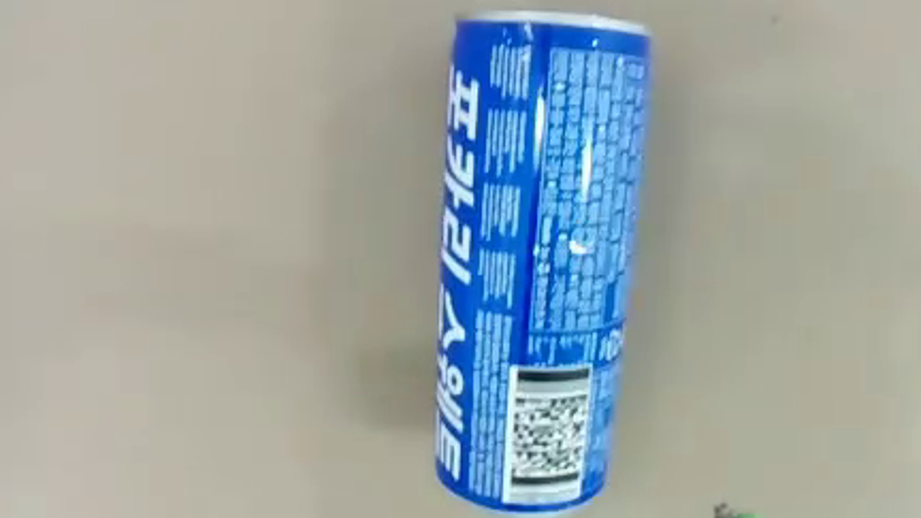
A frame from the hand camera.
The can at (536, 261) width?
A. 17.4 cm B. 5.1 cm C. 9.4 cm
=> B
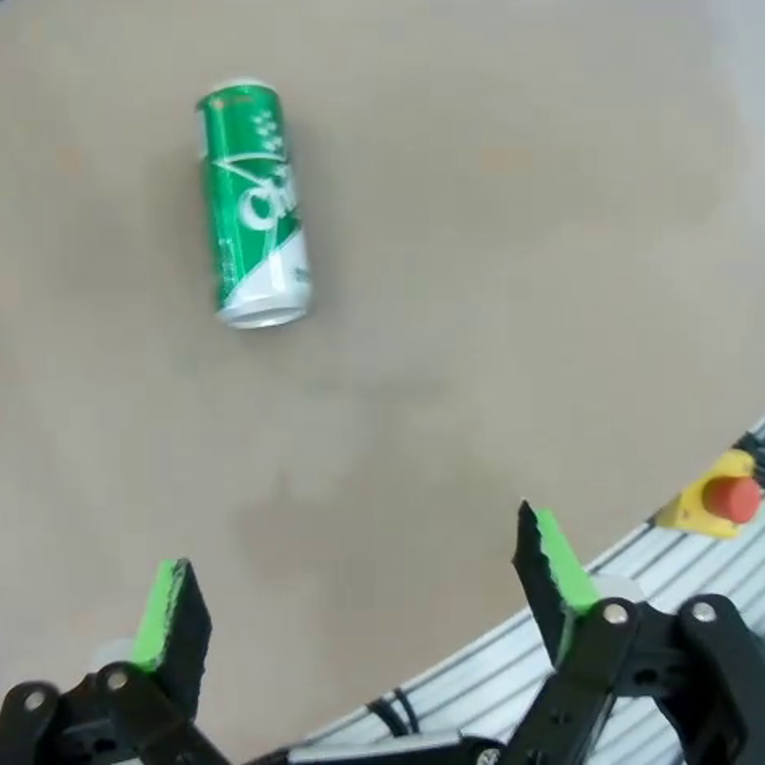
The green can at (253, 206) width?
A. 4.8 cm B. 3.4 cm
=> A
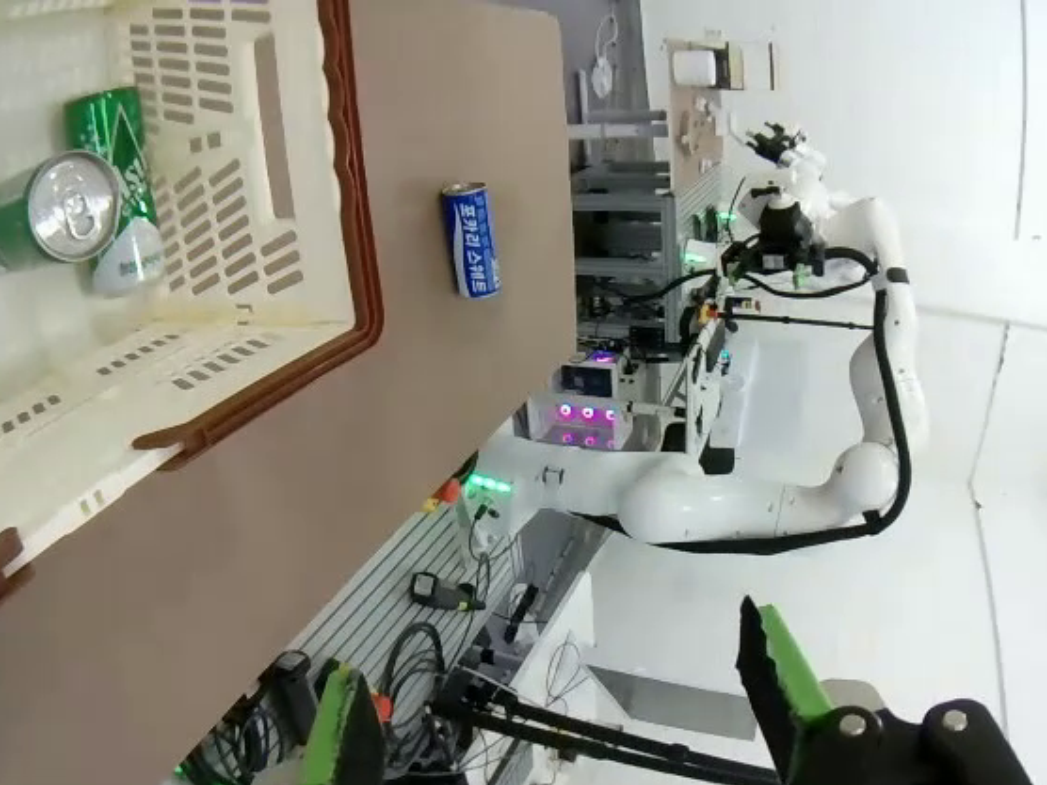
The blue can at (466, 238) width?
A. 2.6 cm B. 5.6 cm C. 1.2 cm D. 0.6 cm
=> B
